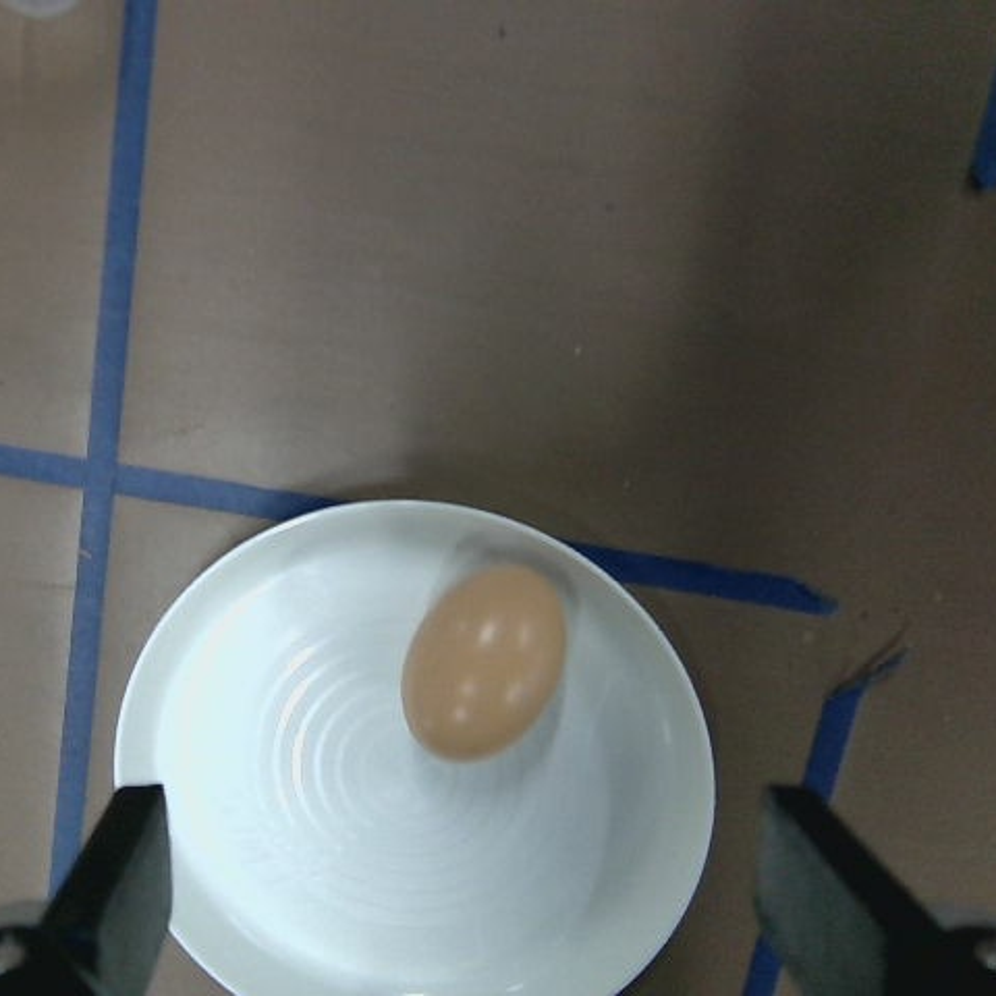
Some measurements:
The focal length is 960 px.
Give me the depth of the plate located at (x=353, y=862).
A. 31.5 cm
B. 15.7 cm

A

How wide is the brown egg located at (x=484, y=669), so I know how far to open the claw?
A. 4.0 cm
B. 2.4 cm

A

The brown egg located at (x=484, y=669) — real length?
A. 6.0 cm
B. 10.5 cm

A

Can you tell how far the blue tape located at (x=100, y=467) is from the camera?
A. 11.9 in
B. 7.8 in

A

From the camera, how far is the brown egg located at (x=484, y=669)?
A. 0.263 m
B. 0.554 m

A

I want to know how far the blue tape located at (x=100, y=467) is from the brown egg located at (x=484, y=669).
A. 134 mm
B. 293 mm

A

